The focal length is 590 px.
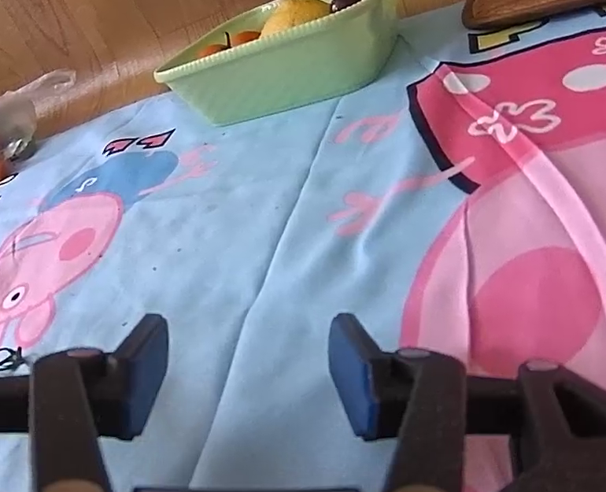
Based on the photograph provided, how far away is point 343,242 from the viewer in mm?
226

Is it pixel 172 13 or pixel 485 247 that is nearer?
pixel 485 247

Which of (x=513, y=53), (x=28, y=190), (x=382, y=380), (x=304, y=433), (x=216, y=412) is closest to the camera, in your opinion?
(x=382, y=380)

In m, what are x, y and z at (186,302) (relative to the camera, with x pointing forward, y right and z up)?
(0.238, -0.048, -0.024)

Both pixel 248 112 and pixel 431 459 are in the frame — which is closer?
pixel 431 459

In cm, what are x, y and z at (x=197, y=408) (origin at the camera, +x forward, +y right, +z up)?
(18.7, -3.4, -5.4)

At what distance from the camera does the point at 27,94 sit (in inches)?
23.06

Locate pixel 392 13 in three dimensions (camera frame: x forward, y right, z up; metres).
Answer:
(0.362, 0.061, 0.151)

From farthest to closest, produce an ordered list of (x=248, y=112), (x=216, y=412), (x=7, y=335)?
(x=248, y=112) > (x=7, y=335) > (x=216, y=412)

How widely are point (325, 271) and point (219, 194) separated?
110 millimetres

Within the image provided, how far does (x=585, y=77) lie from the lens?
246 millimetres

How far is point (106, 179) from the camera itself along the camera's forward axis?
0.402 metres

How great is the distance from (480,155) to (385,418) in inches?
6.42

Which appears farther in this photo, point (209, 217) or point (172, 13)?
point (172, 13)

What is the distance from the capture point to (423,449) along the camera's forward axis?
0.071 meters

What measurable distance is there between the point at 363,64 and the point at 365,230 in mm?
159

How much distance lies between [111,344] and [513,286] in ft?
0.523

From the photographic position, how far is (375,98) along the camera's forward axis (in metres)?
0.328

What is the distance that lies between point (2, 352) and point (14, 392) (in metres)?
0.208

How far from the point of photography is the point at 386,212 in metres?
0.229

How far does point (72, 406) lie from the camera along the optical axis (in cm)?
7.6

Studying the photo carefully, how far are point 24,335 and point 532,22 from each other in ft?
1.135

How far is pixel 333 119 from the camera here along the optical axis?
1.072ft
